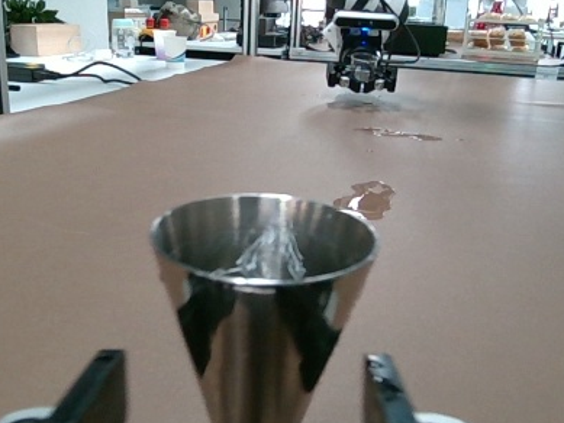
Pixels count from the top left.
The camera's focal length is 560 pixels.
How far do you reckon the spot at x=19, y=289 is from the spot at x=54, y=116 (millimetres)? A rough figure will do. 513 mm
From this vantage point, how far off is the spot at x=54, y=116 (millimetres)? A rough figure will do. 777 mm
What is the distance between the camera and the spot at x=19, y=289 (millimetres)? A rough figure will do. 326 mm
